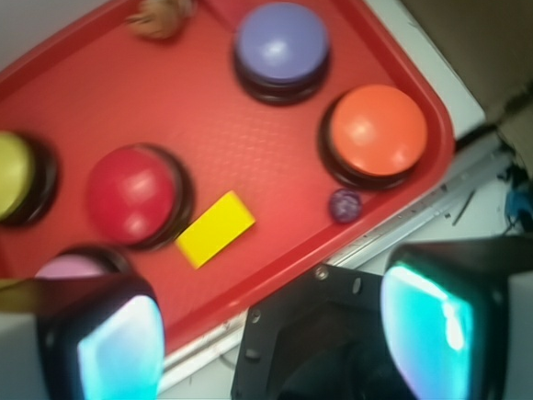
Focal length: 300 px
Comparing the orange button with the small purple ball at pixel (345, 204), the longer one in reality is the orange button.
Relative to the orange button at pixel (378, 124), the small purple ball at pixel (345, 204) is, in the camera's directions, 2.3 centimetres to the left, 6.0 centimetres down and 0.6 centimetres forward.
